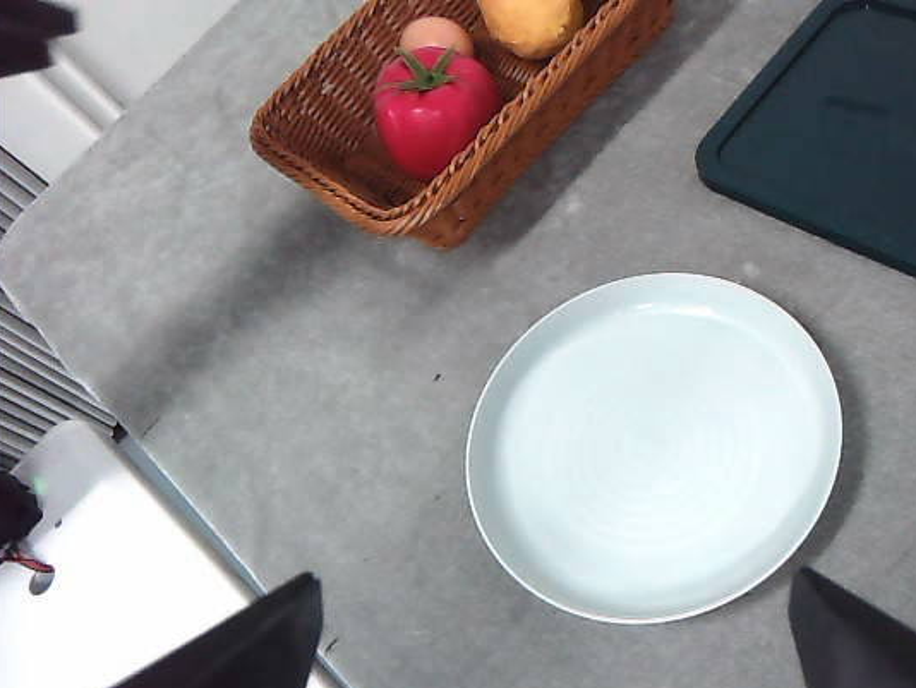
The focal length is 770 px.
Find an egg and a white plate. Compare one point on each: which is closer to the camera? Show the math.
Egg: at (436, 35), depth: about 52.7 cm
White plate: at (654, 446), depth: about 38.8 cm
Compare the depths: 38.8 < 52.7
Closer to the camera: white plate
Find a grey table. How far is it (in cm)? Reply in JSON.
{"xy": [301, 326], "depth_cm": 51.8}
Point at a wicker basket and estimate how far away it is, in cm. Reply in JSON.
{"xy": [508, 129], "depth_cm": 44.3}
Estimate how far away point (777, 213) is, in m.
0.425
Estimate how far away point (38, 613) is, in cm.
48.5
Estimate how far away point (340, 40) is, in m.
0.540
